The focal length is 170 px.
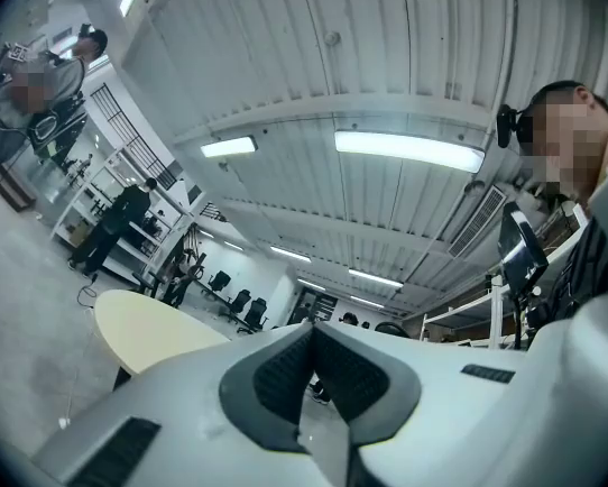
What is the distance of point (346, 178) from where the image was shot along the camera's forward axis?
82.20 inches

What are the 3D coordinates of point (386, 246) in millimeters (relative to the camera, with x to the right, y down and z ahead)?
(1547, 61, 2987)

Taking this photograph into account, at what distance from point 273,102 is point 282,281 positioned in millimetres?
5215

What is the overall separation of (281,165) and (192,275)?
6.179 ft

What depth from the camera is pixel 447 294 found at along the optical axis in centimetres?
322.2

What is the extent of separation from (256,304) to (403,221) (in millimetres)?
4478

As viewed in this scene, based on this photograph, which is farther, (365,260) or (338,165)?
(365,260)

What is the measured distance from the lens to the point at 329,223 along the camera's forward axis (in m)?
2.966

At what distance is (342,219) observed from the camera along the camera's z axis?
2885 millimetres

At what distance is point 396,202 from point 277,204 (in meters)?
2.241

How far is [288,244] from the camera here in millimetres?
4966

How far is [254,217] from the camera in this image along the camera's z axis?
436.1cm

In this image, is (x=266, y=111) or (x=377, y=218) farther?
(x=377, y=218)

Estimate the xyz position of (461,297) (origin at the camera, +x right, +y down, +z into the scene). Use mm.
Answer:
(3339, 1200, 2734)

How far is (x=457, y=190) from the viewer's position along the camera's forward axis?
143.9cm

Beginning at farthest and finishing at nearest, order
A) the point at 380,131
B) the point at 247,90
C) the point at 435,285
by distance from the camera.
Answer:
the point at 435,285 → the point at 247,90 → the point at 380,131

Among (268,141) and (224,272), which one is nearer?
(268,141)

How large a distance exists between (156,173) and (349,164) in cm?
953.2

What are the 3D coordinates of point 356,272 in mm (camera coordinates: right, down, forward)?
(1166, 648, 3676)

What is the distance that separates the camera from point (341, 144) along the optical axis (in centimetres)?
130.0

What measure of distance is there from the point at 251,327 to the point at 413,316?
5.290 meters

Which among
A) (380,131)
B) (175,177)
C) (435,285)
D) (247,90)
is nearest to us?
(380,131)

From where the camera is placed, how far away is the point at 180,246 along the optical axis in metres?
6.625
